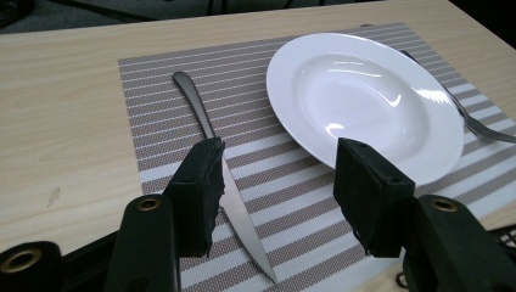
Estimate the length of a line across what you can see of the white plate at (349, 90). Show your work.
Real size ≈ 20.6 cm
Edges: (266, 86), (462, 125)
Apparent size = √((462 − 266)² + (125 − 86)²) = 200 px
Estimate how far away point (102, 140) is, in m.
0.24
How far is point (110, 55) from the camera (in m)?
0.30
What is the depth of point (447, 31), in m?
0.45
